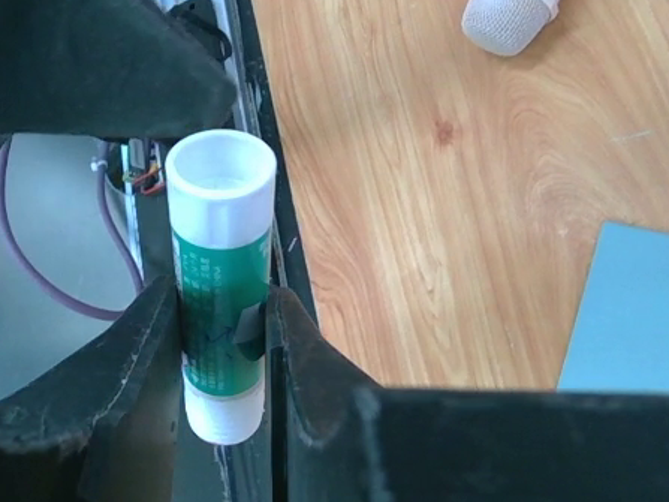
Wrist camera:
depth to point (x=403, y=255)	422mm
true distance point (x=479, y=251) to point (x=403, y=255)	48mm
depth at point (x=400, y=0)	444mm
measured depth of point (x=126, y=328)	107mm
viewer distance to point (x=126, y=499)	85mm
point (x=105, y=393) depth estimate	81mm
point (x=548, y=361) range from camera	378mm
